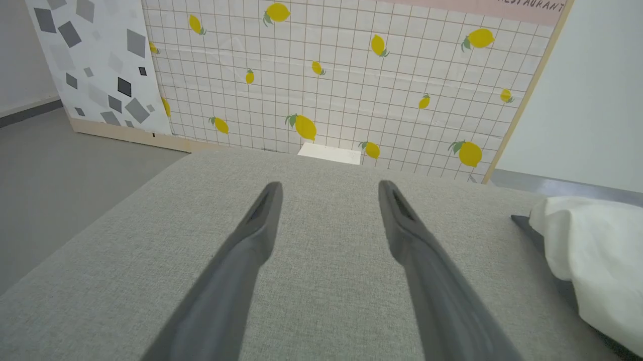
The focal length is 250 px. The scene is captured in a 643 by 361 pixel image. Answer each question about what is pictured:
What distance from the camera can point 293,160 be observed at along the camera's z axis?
1.337 ft

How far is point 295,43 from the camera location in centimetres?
76.5

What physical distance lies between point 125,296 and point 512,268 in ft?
1.151

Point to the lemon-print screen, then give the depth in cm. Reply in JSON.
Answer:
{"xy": [352, 75], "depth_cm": 78.8}

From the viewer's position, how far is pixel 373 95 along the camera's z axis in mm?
808

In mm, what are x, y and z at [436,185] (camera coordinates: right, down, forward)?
(177, 21, 373)

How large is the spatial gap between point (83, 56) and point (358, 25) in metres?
1.050

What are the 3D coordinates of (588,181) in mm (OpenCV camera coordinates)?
(1158, 46, 1006)

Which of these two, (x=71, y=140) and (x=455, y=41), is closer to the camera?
(x=455, y=41)

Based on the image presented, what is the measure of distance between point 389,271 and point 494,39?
77.2cm

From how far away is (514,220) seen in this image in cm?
30.1

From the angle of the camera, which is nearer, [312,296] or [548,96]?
[312,296]

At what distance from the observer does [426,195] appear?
0.338 m

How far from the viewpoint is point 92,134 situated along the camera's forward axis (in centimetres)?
113.2

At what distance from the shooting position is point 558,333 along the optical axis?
181 millimetres

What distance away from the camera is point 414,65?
74.2 cm

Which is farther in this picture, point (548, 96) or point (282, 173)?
point (548, 96)

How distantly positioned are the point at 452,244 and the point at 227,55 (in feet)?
2.826
